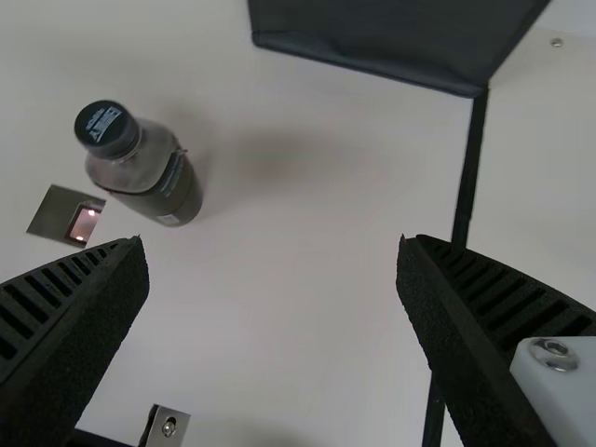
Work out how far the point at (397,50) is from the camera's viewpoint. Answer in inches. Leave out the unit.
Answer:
16.6
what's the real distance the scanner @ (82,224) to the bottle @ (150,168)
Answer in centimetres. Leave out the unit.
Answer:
17.5
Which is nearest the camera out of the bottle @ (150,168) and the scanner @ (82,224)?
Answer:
bottle
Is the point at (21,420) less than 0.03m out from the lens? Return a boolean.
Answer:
False
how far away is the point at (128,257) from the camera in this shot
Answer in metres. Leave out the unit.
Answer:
0.102
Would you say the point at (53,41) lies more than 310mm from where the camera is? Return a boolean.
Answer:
True
